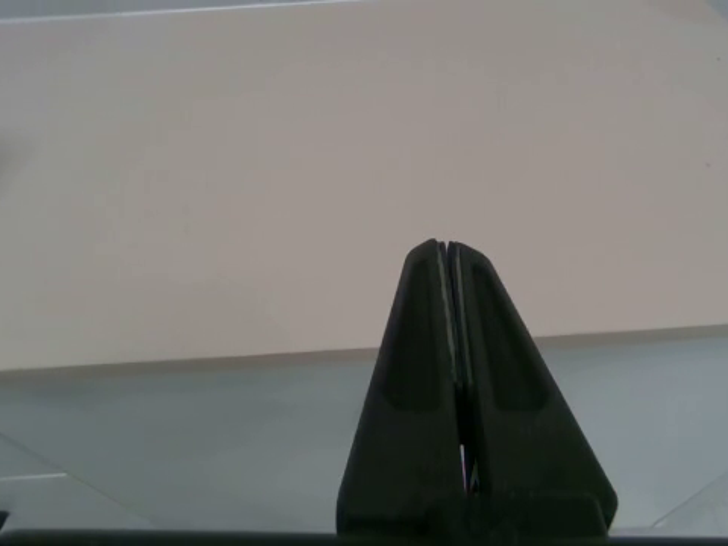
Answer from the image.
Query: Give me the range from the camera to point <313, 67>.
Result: 63.5 cm
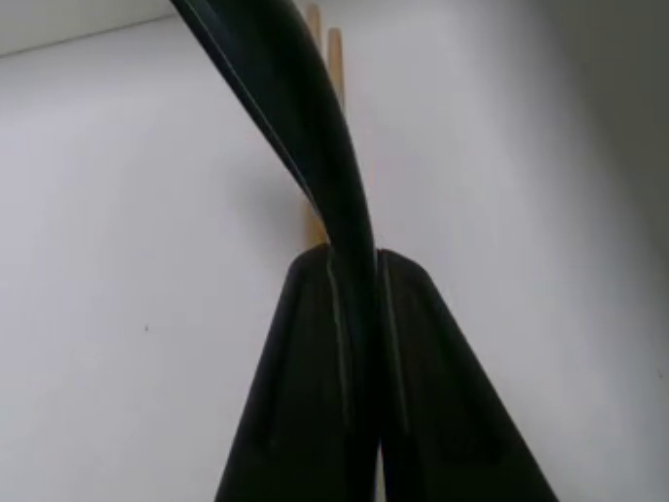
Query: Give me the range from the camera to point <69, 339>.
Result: 19.5 cm
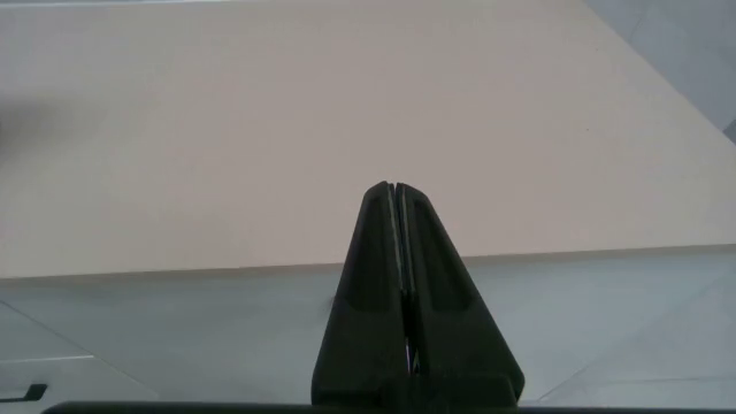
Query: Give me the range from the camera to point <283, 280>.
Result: 39.1 cm
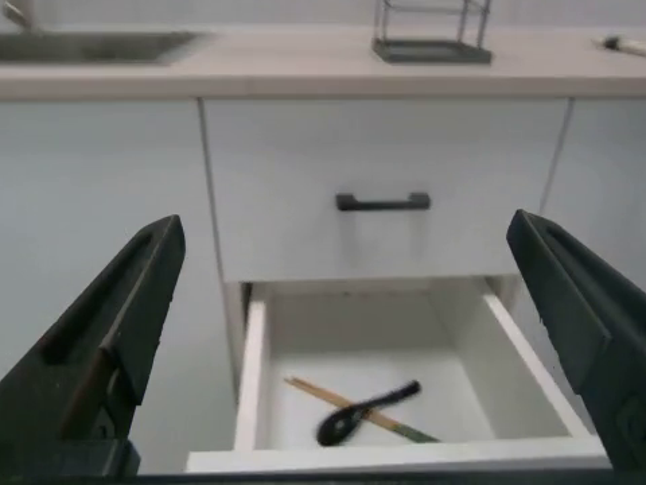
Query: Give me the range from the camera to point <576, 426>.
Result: 42.0 cm
